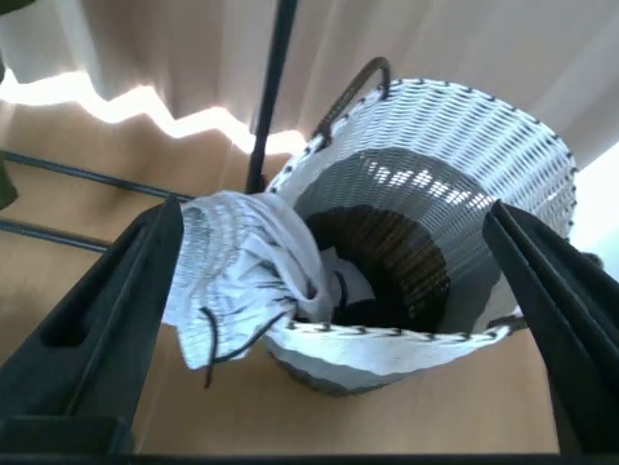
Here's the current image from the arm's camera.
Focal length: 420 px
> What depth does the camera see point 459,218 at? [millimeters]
744mm
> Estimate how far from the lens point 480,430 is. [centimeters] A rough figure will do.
81cm
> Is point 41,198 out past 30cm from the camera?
Yep
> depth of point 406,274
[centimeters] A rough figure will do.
88cm
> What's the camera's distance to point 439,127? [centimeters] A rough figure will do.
66cm
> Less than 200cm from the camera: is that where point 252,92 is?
Yep
